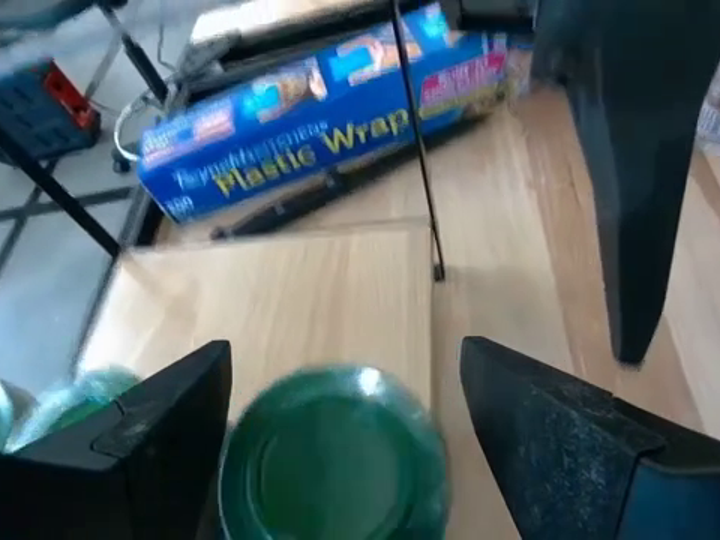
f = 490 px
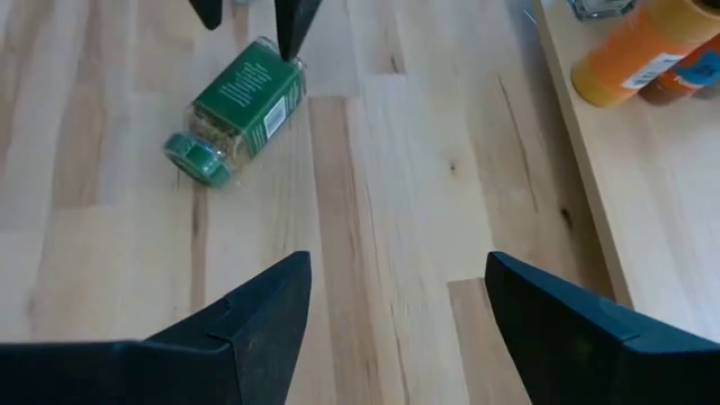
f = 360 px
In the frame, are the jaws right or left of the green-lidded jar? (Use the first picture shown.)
Right
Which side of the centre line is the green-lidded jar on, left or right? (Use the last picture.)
Left
